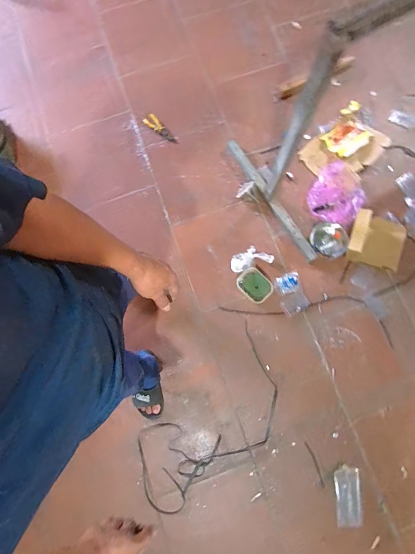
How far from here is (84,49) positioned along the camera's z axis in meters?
1.565

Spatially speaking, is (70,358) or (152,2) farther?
(152,2)

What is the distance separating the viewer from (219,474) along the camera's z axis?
125.1cm

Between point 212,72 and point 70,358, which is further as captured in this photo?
point 212,72

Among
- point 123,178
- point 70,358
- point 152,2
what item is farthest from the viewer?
point 152,2

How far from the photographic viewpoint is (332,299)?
135.1cm

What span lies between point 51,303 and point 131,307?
932 mm

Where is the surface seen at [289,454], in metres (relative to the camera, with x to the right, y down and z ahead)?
(0.309, 0.669, 1.238)

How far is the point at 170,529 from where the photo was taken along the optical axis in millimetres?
1343

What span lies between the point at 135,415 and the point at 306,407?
0.667 metres

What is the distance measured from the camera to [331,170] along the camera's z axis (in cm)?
141.9

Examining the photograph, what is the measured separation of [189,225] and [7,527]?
1.240 m

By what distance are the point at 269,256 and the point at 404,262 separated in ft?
1.962

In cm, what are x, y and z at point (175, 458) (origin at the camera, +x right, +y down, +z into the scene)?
(-12.1, 69.6, 126.2)

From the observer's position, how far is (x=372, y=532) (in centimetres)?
121.6

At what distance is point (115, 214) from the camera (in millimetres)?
1429

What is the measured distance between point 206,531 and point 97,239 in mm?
1398

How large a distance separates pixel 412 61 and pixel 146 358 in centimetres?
187.1

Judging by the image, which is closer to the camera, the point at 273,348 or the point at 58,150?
the point at 273,348

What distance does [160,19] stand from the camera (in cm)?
159.8

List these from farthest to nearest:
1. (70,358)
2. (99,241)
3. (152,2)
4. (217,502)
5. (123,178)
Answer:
1. (152,2)
2. (123,178)
3. (217,502)
4. (99,241)
5. (70,358)

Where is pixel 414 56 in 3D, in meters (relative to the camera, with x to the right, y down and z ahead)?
(1.022, -1.088, 1.623)

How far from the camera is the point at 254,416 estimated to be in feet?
4.180
